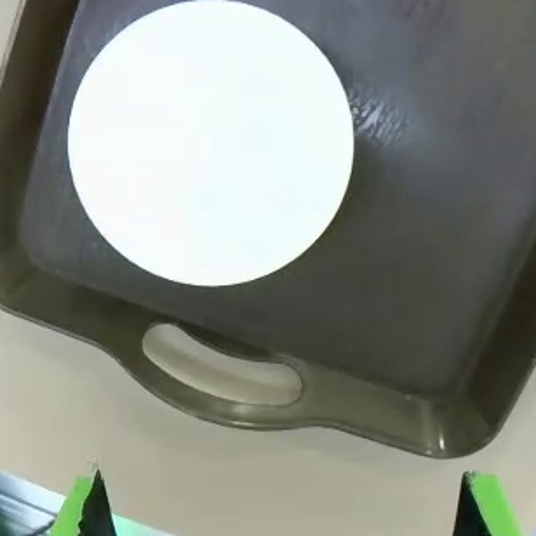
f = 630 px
The estimated width of the bowl at pixel (211,141) is 11.2 centimeters.
The range from the camera to the tray at pixel (529,147) is 27.7 centimeters.
The depth of the bowl at pixel (211,141) is 23.4 centimeters.
The tray at pixel (529,147) and the bowl at pixel (211,141) are 15.3 centimeters apart.
